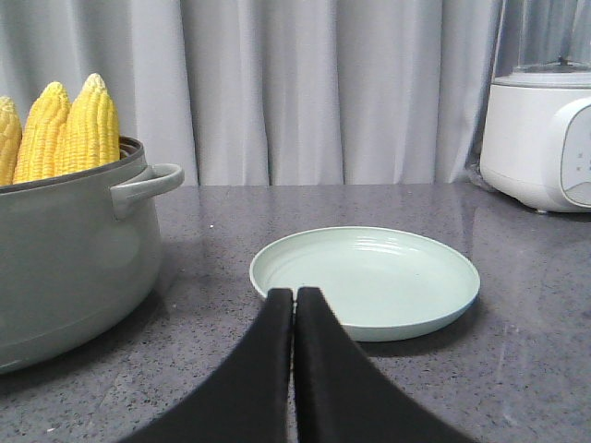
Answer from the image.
From the end effector fingertips to the white plate it is 31.4 cm.
Measured along the approach axis, the fingertips are short of the pot by 18.2 cm.
With respect to the gripper tips, the lateral displacement of the corn near (46, 120) is 22.6 cm left.
Along the gripper's pointing direction, the corn near (46, 120) lies ahead of the fingertips by 32.7 cm.
